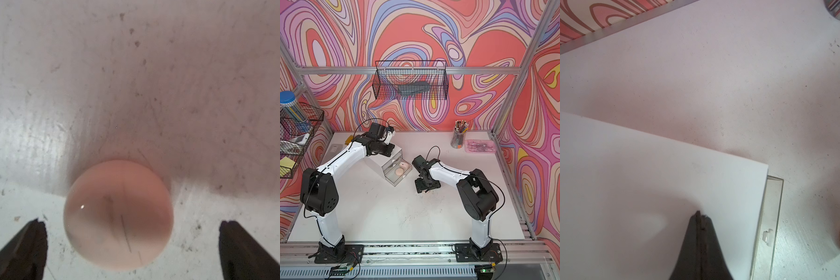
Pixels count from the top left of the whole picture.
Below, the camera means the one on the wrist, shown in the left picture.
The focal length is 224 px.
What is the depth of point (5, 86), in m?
0.096
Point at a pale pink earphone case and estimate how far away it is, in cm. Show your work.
Location: (118, 215)
Edges: (63, 215), (173, 215)
Span in pixels = 173 − 63 = 110 px
Actual span ≈ 4.8 cm
Distance from the camera = focal length × actual span ÷ span in pixels = 224 × 4.8 ÷ 110 = 9.8 cm
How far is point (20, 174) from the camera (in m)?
0.109
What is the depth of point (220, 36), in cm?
8.9
